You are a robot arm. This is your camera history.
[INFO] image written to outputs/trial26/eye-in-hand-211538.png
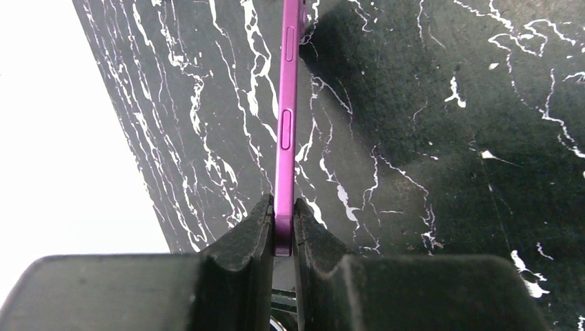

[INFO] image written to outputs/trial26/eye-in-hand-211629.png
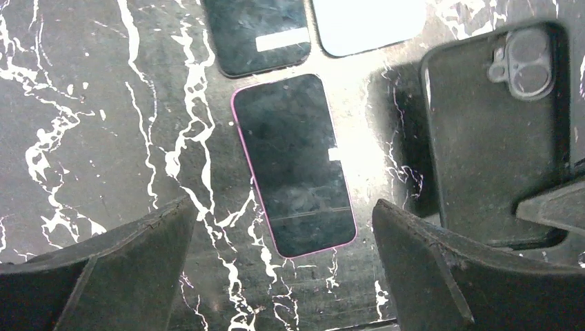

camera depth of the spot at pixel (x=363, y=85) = 23.2 cm
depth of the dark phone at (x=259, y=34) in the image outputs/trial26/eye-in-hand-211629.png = 21.7 cm
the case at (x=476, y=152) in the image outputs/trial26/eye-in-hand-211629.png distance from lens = 19.6 cm
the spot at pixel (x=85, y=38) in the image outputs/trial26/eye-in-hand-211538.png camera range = 51.3 cm
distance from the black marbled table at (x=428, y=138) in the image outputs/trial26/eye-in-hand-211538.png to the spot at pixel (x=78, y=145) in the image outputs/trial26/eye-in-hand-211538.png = 53.8 cm
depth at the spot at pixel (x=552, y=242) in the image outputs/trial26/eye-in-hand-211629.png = 20.8 cm
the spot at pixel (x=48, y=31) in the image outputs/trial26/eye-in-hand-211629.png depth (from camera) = 21.2 cm
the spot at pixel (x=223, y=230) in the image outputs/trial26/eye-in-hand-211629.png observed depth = 25.4 cm
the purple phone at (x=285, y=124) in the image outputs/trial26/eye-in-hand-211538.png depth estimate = 12.2 cm
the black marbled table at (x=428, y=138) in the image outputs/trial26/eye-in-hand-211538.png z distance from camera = 16.7 cm
